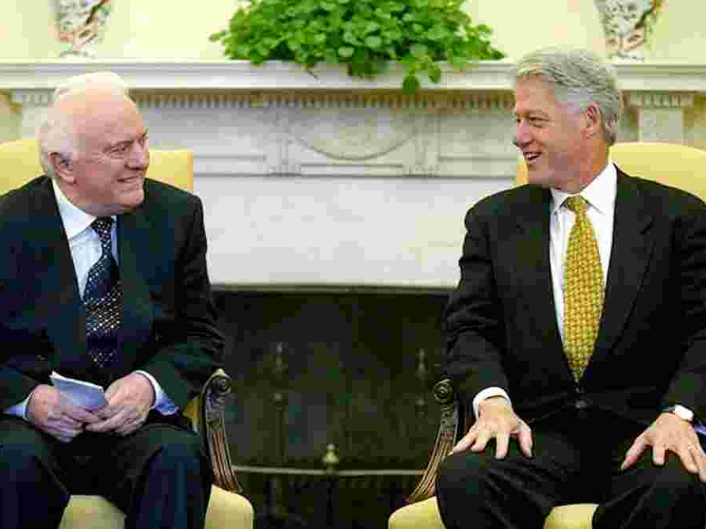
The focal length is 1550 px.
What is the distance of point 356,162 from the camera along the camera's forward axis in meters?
5.26

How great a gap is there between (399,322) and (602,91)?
2.00m

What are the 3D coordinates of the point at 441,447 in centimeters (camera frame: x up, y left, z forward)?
(-40, -19, 336)

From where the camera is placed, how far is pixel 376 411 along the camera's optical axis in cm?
530

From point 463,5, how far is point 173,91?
1.08 meters

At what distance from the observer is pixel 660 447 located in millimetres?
3088

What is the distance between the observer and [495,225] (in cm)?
350

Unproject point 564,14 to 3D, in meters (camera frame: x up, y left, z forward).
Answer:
(0.89, -0.75, 5.49)

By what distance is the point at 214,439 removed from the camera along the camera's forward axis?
3388mm

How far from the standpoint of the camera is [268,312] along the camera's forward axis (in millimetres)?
5375

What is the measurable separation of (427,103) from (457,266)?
1.85 feet

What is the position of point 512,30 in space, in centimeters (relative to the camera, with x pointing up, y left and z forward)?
(83, -57, 549)

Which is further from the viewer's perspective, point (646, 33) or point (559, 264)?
point (646, 33)

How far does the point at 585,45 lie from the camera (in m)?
5.49

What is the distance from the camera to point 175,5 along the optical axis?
5.55 metres

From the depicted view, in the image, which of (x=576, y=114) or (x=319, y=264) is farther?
(x=319, y=264)

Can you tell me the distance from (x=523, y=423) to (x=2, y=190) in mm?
1462

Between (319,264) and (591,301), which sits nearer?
(591,301)

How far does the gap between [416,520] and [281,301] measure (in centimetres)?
226

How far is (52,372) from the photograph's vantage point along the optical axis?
3337 mm

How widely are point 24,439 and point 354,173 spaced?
2341 mm
